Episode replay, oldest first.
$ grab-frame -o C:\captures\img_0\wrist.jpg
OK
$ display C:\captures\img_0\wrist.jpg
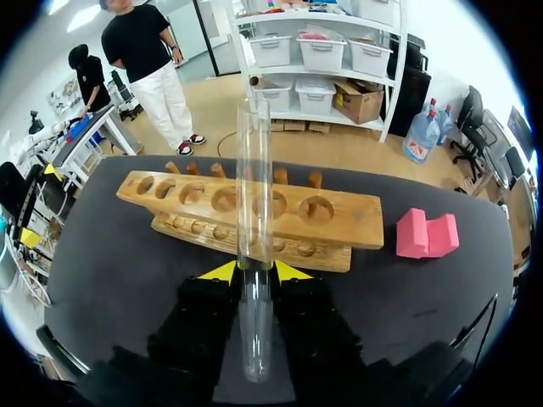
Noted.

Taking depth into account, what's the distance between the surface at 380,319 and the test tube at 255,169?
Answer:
It's about 186 mm.
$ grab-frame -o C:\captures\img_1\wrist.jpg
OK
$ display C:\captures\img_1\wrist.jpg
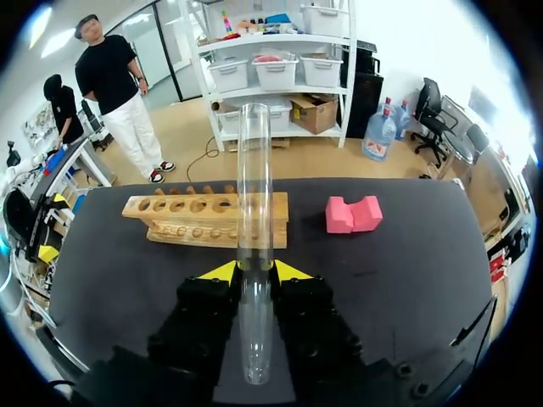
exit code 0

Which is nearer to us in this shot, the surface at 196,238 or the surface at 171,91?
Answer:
The surface at 196,238 is closest.
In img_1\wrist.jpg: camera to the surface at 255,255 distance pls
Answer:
Its depth is about 93 mm.
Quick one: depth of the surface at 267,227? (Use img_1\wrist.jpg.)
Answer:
It's 102 mm away.
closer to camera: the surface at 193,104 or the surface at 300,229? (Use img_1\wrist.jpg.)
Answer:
I'd say the surface at 300,229.
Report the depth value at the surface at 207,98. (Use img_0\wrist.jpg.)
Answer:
It's 2219 mm away.
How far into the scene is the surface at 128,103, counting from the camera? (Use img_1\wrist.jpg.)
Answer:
I'd say 970 mm.
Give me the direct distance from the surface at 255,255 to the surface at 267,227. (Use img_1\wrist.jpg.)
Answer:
approx 18 mm
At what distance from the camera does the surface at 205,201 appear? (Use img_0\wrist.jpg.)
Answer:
123 mm or so.
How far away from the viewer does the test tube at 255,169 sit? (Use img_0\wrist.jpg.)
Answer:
Close to 104 mm.
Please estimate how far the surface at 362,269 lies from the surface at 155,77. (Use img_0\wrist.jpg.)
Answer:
The distance is about 1512 mm.
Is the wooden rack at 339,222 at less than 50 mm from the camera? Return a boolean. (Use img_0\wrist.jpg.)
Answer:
false
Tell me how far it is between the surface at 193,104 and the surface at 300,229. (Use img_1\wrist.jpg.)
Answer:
Just about 3136 mm.
